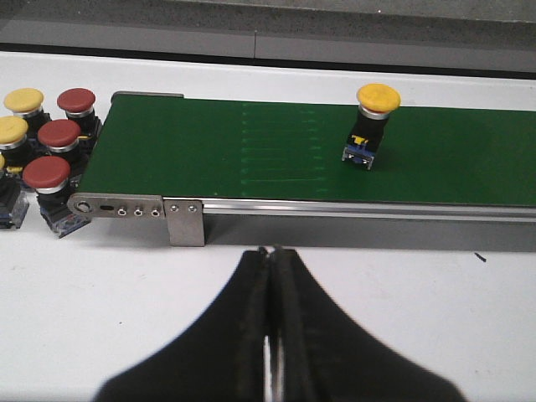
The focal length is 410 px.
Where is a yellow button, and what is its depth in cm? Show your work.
Position in the image: (380, 98)
Endpoints: (358, 98), (399, 98)
Size in the image = 399 - 358 = 41 px
Physical size ~ 3.6 cm
Distance = focal length * physical size / size in the image = 410 * 3.6 / 41 = 36.0 cm
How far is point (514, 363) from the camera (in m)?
0.350
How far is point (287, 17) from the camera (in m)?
0.598
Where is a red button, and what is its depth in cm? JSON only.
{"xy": [77, 100], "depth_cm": 43.9}
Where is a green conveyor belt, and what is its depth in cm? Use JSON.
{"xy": [164, 146], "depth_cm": 40.6}
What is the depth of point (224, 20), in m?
0.603
